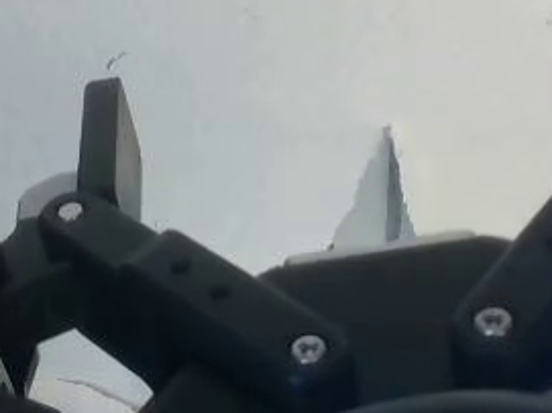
**How far from the spot at (172, 141) is the spot at (328, 226), in cm? No need to be exact. Return JSON.**
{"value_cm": 11}

**Based on this photo, what's the distance between the spot at (176, 204) and the spot at (379, 123), in cm? No need to be exact. Return JSON.**
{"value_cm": 13}

**is the spot at (379, 123) further away than 30 centimeters from cam
Return JSON.**
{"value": true}

**How far is the spot at (163, 119) from the spot at (163, 143), in cm? No need to be exact. Return JSON.**
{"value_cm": 2}

**Checking: how far is the spot at (163, 143) from my camera right now, in cm? No need to be exact. Return JSON.**
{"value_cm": 70}

**Which is more close to camera, the spot at (447, 23) or the spot at (328, 226)? Return JSON.**
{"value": "spot at (447, 23)"}

**What's the camera depth reading for the spot at (163, 119), in cm? No need to be exact. Return JSON.**
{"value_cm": 69}

